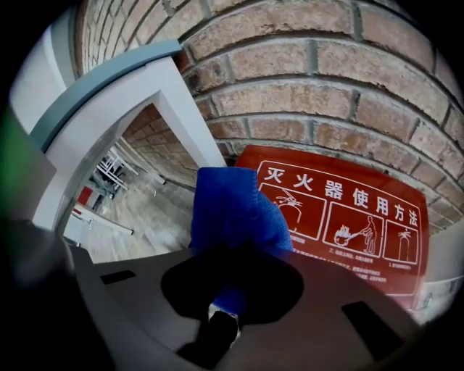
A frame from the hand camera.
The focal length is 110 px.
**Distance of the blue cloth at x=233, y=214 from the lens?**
0.107 m

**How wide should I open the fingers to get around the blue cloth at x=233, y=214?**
0.092 m

